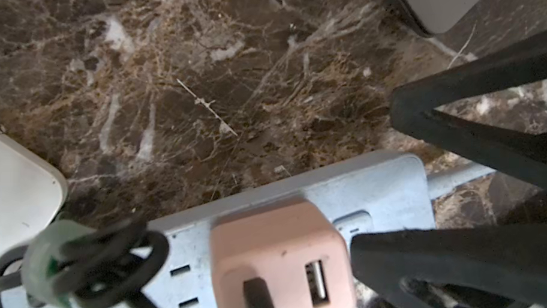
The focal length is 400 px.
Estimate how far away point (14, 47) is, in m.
0.162
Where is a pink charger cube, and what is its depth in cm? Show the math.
Position in the image: (282, 263)
Endpoints: (212, 282), (348, 255)
Apparent size = √((348 - 212)² + (282 - 255)²) = 139 px
Physical size ≈ 3.9 cm
Distance = focal length × physical size / apparent size = 400 × 3.9 / 139 = 11.2 cm
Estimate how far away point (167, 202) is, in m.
0.179
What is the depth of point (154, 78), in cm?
17.4
